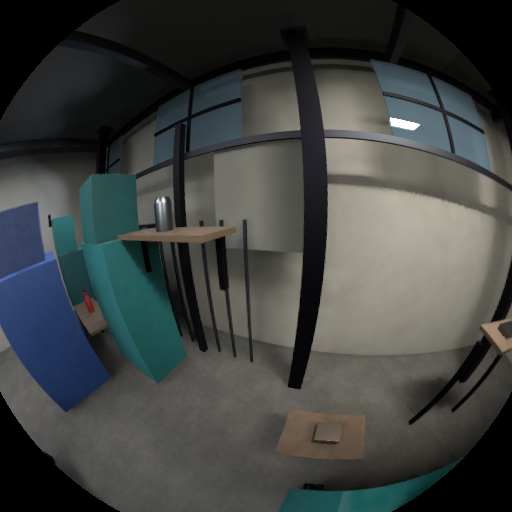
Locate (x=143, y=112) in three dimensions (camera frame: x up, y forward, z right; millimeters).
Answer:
(2100, 1551, -1646)

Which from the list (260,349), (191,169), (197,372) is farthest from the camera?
(260,349)

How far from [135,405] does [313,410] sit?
175.7 cm

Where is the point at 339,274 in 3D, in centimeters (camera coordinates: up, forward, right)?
(-18.1, 156.9, 81.7)

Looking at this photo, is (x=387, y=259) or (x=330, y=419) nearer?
(x=330, y=419)

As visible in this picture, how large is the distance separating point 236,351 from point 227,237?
1.447m

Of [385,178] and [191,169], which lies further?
[191,169]

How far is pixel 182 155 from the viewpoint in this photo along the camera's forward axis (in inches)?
53.19

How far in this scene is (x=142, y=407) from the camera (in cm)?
99.6

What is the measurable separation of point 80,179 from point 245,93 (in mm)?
3870

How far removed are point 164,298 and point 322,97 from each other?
2.532 m

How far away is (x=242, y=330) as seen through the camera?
2.217m

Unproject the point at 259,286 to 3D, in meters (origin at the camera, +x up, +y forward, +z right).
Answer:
(-0.341, 1.929, 0.039)

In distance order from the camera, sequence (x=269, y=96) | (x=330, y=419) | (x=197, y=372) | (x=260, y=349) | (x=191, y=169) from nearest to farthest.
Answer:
(x=330, y=419) < (x=269, y=96) < (x=197, y=372) < (x=191, y=169) < (x=260, y=349)

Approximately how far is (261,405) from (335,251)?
164.1cm

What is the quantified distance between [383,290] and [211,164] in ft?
7.520

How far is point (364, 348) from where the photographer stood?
1.644 m

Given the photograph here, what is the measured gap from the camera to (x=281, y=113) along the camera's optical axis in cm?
132.2

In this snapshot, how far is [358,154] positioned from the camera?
3.938 feet

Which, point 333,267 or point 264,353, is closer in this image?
point 333,267

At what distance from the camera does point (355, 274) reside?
1.507 meters

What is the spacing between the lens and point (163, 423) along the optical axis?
89.7 cm

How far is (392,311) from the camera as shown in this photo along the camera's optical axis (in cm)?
142.5
